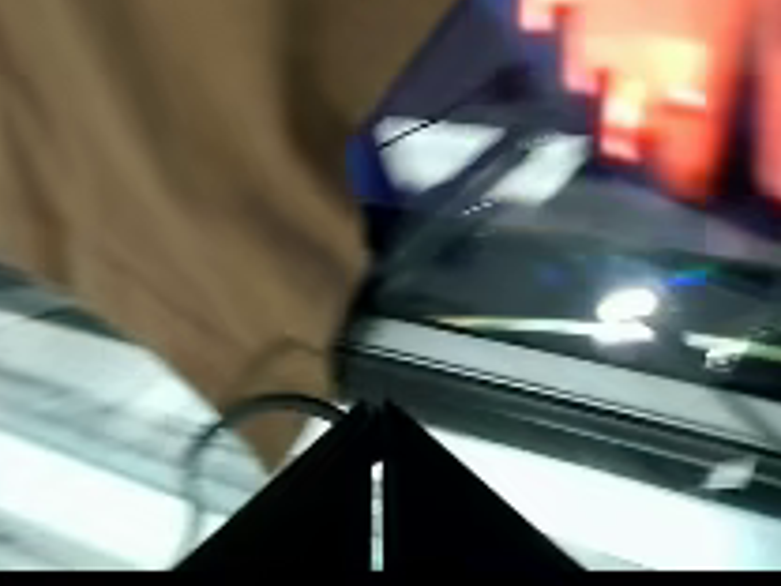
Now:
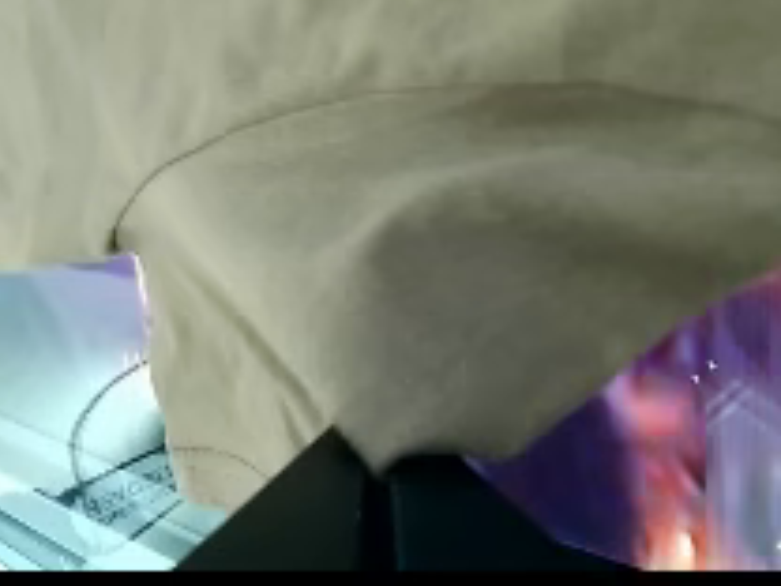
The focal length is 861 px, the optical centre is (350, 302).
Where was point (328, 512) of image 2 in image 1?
on the gripper
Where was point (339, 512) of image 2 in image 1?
on the gripper
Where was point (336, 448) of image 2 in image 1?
on the gripper
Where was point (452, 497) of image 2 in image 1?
on the gripper
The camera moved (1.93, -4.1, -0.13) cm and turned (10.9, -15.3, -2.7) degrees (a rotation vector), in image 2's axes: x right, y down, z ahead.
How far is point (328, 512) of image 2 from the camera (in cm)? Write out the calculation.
Same point in image 1: it moves with the camera, so can't triangulate
Estimated depth ≈ 11.6 cm
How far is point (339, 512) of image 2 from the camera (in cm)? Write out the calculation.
Same point in image 1: it moves with the camera, so can't triangulate
Estimated depth ≈ 11.6 cm
